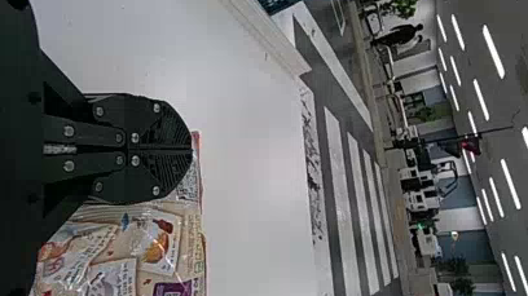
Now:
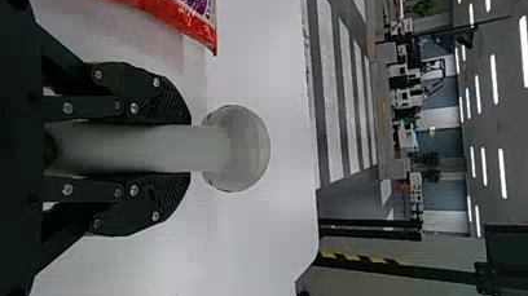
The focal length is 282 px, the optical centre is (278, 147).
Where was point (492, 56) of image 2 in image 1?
[502, 161]
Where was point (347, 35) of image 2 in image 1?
[356, 146]
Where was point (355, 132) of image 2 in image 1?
[371, 241]
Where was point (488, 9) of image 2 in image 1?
[487, 119]
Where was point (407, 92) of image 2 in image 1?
[421, 194]
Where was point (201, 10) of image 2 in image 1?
out of view
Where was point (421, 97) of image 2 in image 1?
[436, 199]
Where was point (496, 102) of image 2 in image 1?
[518, 207]
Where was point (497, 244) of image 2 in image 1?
out of view
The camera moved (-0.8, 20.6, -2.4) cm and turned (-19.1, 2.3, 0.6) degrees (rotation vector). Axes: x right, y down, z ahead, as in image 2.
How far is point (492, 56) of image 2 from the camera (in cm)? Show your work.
Same point in image 1: (502, 161)
Lens distortion: small
Corrected for the turn = (502, 161) rotated by (19.1, -2.3, -0.6) degrees = (492, 63)
Parallax in y = 63 - 56 = 7 px, too small to triangulate
Depth by eye ~ 697.2 cm
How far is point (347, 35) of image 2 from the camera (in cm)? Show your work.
Same point in image 1: (356, 146)
Lens distortion: small
Corrected for the turn = (356, 146) rotated by (19.1, -2.3, -0.6) degrees = (348, 48)
Parallax in y = 48 - 35 = 13 px
Pixels from centre = 48 - 147 = -99 px
Depth = (focal length * move down - pixels from centre * move ahead) / parallax = (282 * 20.6 - (-99) * (-2.4)) / 13 = (5809.2 - 237.6) / 13 = 5571.6 / 13 = 428.6 cm
